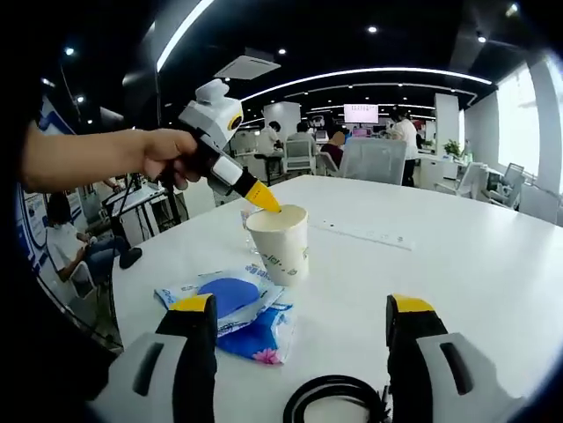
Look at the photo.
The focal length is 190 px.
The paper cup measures 2 inches across.
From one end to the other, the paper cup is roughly 3 inches.
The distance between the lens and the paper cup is 7 inches.
